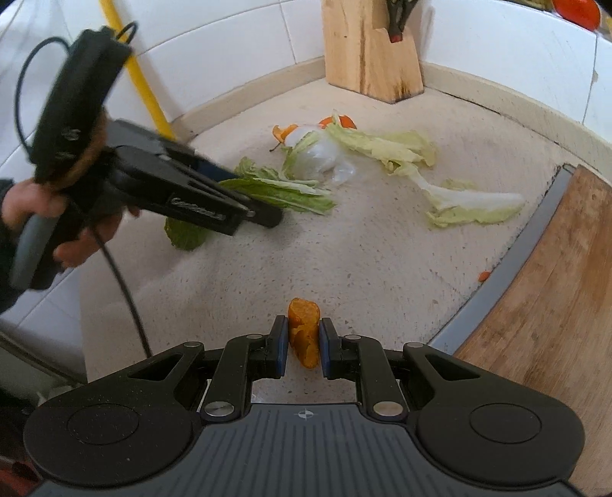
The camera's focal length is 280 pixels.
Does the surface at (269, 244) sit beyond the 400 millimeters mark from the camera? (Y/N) N
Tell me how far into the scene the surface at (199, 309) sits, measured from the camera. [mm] 203 millimeters
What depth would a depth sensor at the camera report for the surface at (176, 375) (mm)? 67 millimeters
